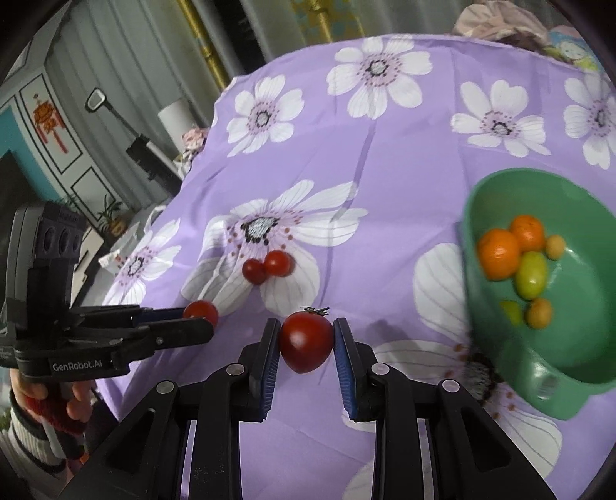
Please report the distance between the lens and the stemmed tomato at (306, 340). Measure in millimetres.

105

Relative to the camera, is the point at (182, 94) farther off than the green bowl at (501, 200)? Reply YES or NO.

YES.

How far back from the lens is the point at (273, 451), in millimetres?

139

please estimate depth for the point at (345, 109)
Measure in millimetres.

446

